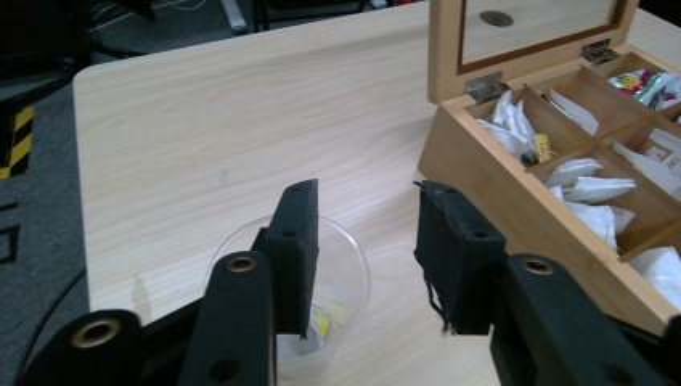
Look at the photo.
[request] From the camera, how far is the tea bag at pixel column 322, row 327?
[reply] Approximately 0.231 metres.
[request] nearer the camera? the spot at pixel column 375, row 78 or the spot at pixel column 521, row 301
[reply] The nearer one is the spot at pixel column 521, row 301.
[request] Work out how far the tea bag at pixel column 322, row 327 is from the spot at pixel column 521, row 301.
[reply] Roughly 0.187 metres in a straight line.
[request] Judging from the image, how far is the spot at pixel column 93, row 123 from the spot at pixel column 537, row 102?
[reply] My estimate is 0.406 metres.
